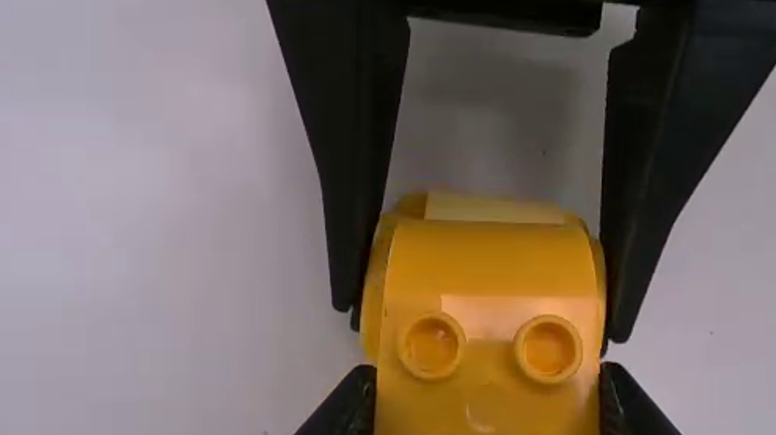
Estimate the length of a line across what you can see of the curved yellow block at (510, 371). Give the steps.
Real span ≈ 3.3 cm
Edges: (376, 371), (599, 371)
Span in pixels = 599 - 376 = 223 px
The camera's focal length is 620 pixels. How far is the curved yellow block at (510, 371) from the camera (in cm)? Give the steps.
Depth = focal length * real span / span in pixels = 620 * 3.3 / 223 = 9.2 cm
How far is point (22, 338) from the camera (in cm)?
15.7
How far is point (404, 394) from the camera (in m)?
0.088
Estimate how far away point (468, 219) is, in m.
0.118
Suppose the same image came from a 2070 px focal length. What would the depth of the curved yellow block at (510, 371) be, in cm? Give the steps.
Depth = focal length * real span / span in pixels = 2070 * 3.3 / 223 = 30.6 cm
